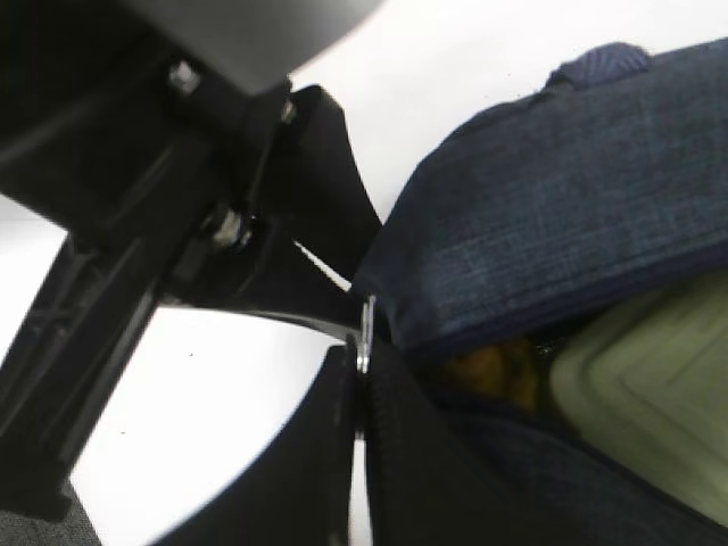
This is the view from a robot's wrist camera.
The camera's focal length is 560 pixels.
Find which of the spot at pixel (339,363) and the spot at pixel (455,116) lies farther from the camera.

The spot at pixel (455,116)

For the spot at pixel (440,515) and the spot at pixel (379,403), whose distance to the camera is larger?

The spot at pixel (379,403)

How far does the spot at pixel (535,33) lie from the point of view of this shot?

~45.1 cm

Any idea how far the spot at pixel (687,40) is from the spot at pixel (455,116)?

~18.8 cm

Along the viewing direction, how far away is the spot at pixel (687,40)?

~42.6 cm

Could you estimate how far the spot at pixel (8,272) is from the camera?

~37.3 cm

